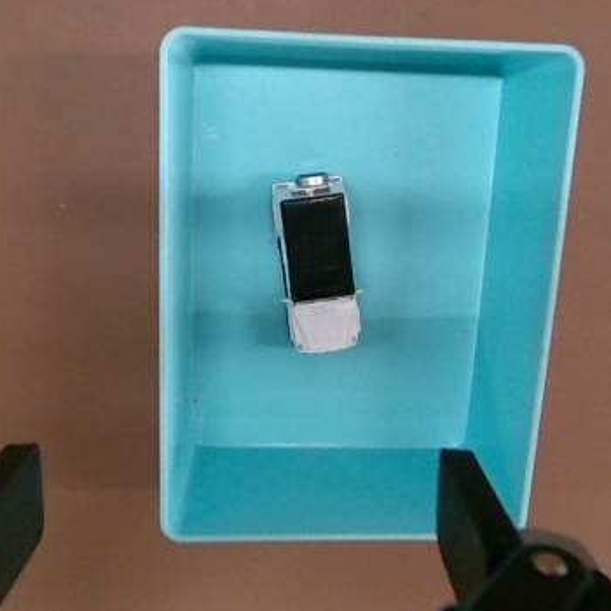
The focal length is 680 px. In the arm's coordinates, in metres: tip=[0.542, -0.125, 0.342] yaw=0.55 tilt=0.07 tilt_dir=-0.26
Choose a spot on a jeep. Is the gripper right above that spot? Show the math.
Jeep: at (320, 264)
Spot straight below the gripper: (247, 224)
Error right in the image ≈ 0.047 m
Error up in the image ≈ -0.018 m
Image right, in the arm's axes = (cos(yaw), sin(yaw)) = (cos(0.55), sin(0.55)) = (0.853, 0.523)
Image up, in the arm's axes = (-sin(yaw), cos(yaw)) = (-0.523, 0.853)
Move = error right × image right + error up × image up = 0.047 × (0.853, 0.523) + (-0.018) × (-0.523, 0.853) = (0.050, 0.009) m
Goal = tip + move = (0.542, -0.125) + (0.050, 0.009) = (0.592, -0.116) m
Distance to move = √(0.050² + 0.009²) = 0.051 m
Lined up (within 0.02 m)? 0.051 ≥ 0.02, so no
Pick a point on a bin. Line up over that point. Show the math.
Bin: at (531, 304)
Spot straight below the gripper: (247, 224)
Error right in the image ≈ 0.181 m
Error up in the image ≈ -0.042 m
Image right, in the arm's axes = (cos(yaw), sin(yaw)) = (cos(0.55), sin(0.55)) = (0.853, 0.523)
Image up, in the arm's axes = (-sin(yaw), cos(yaw)) = (-0.523, 0.853)
Move = error right × image right + error up × image up = 0.181 × (0.853, 0.523) + (-0.042) × (-0.523, 0.853) = (0.176, 0.059) m
Goal = tip + move = (0.542, -0.125) + (0.176, 0.059) = (0.718, -0.066) m
Distance to move = √(0.176² + 0.059²) = 0.186 m
Lined up before moving (within 0.02 m)? 0.186 ≥ 0.02, so no
